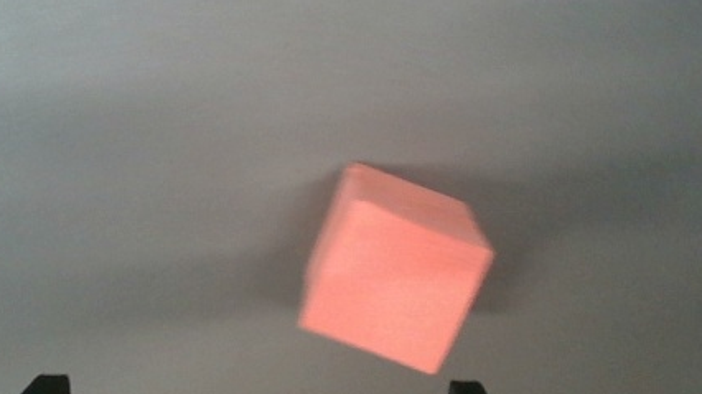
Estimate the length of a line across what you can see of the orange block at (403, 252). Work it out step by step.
True span ≈ 7.6 cm
Edge pixels: (366, 350), (427, 190)
Span in pixels = √((427 - 366)² + (350 - 190)²) = 171 px
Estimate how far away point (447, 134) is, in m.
0.30
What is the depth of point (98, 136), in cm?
31.3
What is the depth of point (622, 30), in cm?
27.9
